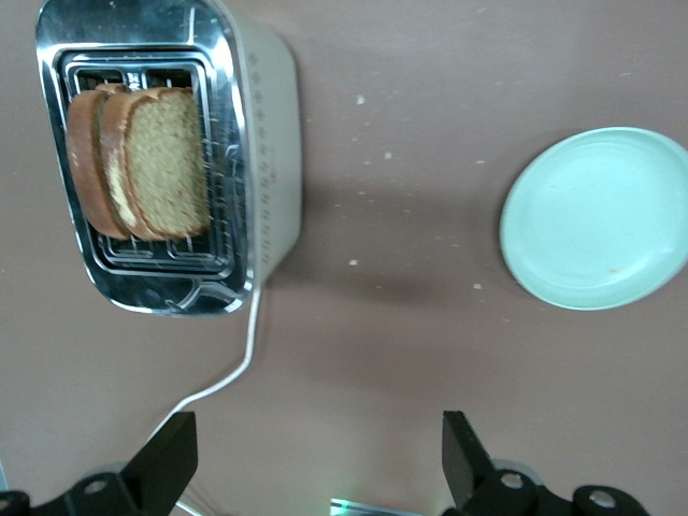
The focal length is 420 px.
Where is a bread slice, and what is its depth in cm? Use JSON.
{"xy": [148, 129], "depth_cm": 27.4}
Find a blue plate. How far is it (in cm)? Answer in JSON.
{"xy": [593, 231], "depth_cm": 45.4}
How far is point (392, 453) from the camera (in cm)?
59.8
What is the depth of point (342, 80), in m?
0.44
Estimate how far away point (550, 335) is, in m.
0.51
